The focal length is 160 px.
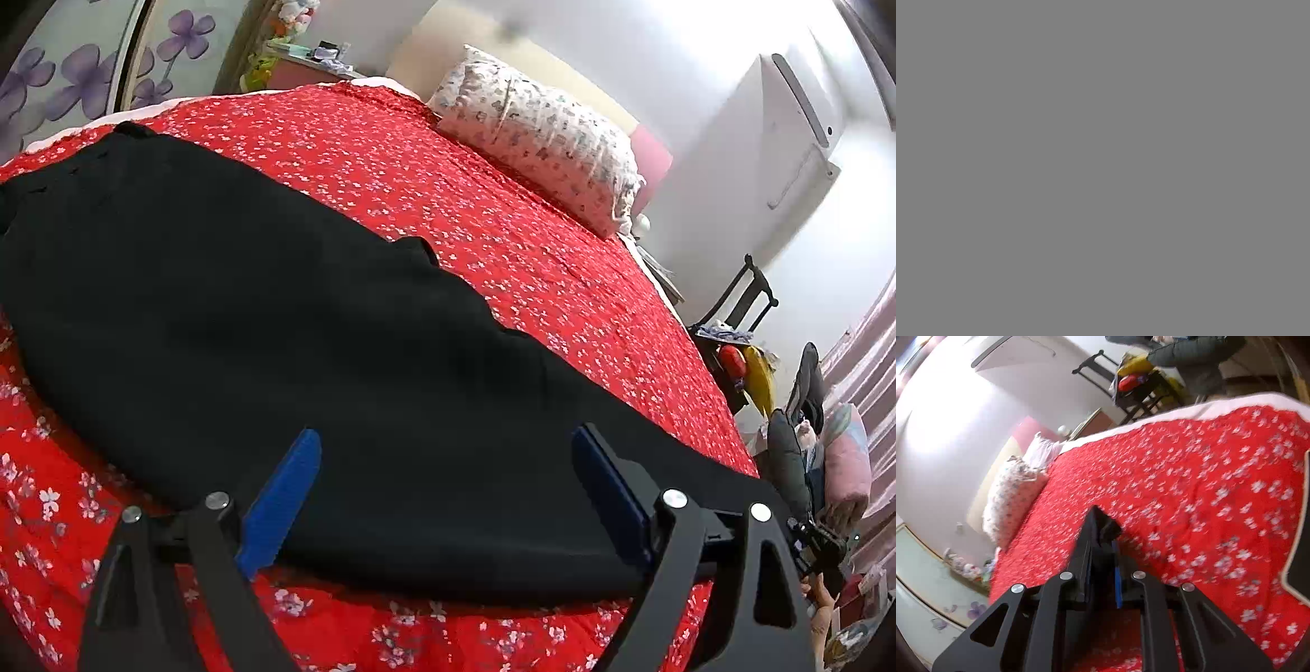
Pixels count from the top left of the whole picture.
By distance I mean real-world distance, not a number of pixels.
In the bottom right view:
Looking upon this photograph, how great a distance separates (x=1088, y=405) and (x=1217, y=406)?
5.665 feet

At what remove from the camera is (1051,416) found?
149.9 cm

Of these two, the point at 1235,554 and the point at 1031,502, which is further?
the point at 1031,502

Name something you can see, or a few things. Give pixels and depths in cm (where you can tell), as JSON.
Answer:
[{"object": "pillow", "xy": [1012, 496], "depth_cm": 93.3}, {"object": "bedspread", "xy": [1181, 490], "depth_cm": 18.2}, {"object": "pants", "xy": [1109, 527]}]

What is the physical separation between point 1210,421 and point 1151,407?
129.2 cm

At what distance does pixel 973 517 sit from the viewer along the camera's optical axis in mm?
1401

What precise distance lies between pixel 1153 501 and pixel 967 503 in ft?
6.722

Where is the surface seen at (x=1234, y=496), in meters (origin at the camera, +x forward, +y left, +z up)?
(0.116, -0.127, 0.008)

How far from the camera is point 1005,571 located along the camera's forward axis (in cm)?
76.9

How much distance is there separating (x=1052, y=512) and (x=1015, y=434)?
1.337 meters

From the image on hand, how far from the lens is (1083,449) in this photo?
748mm

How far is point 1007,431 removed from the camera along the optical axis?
1378mm

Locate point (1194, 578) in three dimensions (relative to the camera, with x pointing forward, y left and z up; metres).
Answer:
(0.111, -0.080, -0.065)

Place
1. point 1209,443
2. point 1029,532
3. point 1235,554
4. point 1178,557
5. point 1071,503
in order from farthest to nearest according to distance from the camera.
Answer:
1. point 1029,532
2. point 1071,503
3. point 1209,443
4. point 1178,557
5. point 1235,554

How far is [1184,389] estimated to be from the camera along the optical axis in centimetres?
105.6

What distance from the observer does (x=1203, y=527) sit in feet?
0.425

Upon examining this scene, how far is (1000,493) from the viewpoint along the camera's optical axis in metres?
0.932

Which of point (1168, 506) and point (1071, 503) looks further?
point (1071, 503)
